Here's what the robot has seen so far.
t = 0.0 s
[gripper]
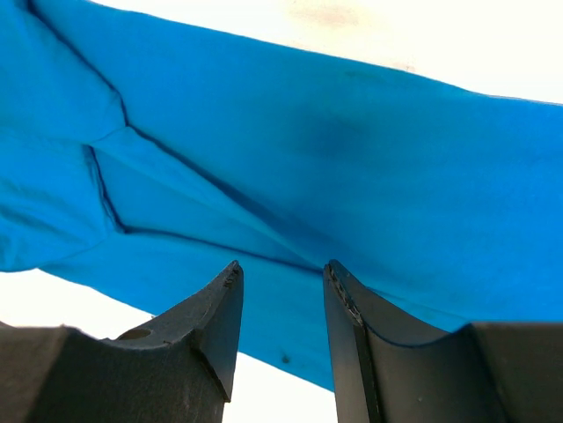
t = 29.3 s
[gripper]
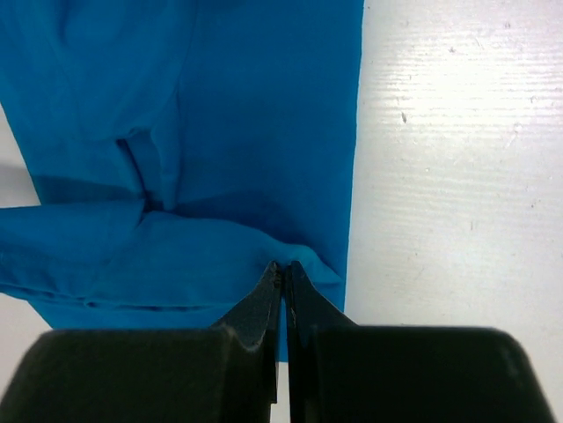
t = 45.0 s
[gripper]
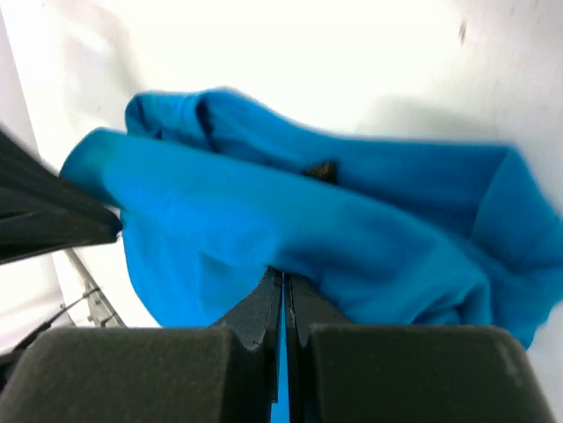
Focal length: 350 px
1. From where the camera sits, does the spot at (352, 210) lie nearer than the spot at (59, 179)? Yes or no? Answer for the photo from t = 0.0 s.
yes
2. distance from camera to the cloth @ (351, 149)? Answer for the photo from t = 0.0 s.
~19.3 cm
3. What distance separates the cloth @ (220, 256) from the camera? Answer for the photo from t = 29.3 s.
~19.5 cm
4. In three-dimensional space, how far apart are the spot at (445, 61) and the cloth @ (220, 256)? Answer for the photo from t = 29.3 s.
~16.4 cm
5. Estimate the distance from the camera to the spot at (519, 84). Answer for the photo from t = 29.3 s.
~18.6 cm
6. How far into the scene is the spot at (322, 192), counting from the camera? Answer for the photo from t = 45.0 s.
~13.0 cm
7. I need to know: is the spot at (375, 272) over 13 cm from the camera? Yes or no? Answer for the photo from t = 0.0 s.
yes
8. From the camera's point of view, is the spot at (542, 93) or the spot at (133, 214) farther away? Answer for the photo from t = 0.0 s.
the spot at (133, 214)
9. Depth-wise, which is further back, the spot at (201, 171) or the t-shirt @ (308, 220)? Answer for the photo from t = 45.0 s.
the spot at (201, 171)
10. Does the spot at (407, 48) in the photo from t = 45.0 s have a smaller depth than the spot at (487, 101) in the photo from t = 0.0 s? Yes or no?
yes
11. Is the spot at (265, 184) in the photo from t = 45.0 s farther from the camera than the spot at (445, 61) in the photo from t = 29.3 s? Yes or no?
no
